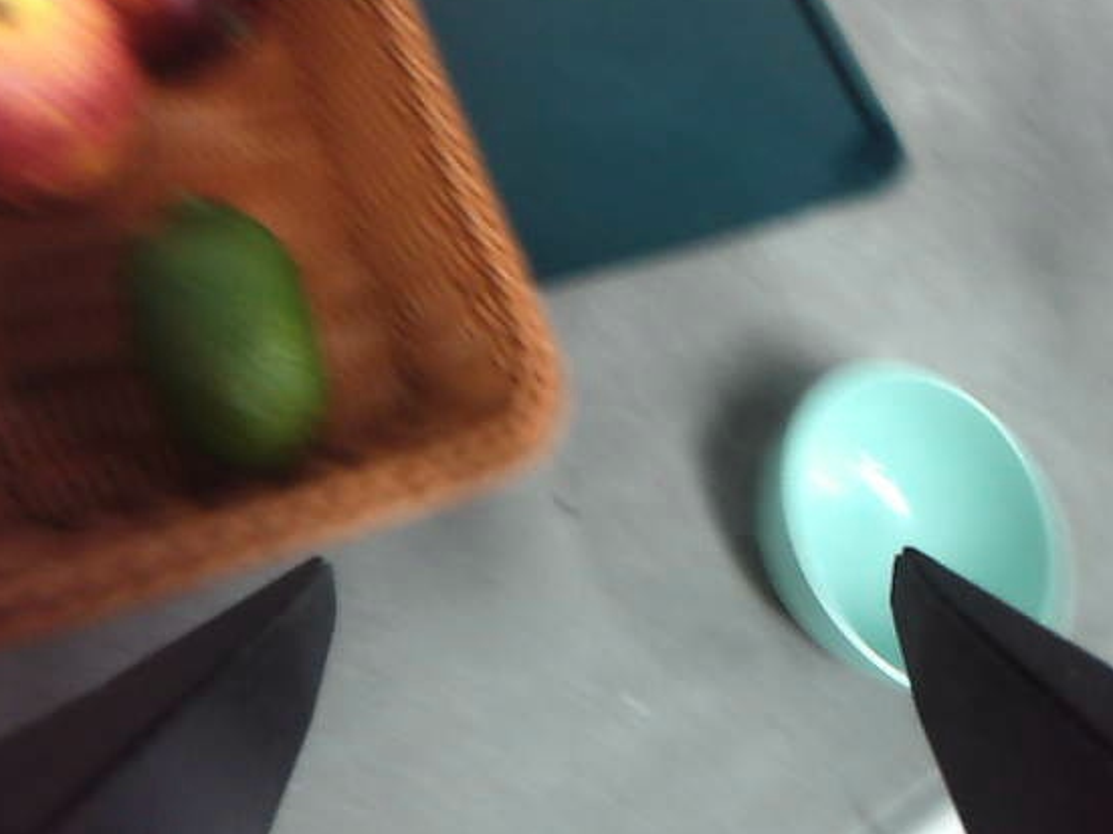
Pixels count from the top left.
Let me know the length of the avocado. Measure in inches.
Around 3.4 inches long.
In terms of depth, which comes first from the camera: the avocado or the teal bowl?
It's the avocado.
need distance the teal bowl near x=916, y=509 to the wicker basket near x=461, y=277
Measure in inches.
Roughly 8.9 inches.
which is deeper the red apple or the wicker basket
The more distant is the wicker basket.
